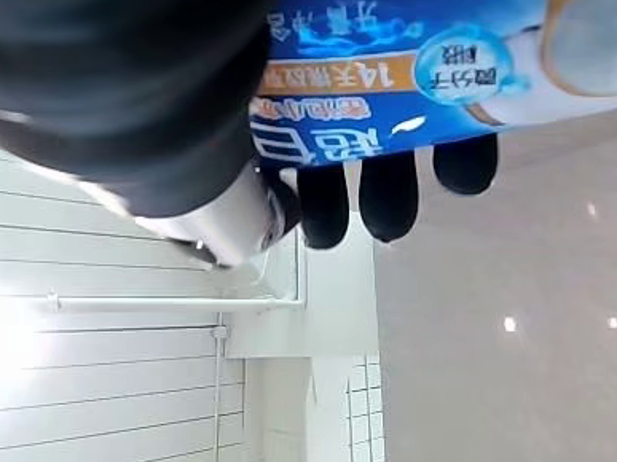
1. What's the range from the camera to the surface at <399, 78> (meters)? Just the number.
0.101
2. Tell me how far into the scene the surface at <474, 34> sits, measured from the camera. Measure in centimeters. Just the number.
9.1
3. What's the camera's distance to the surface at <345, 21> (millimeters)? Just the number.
86
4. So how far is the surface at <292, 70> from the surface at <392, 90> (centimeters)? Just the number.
2.1
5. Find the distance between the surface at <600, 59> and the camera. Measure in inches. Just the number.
3.6
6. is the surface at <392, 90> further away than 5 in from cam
no
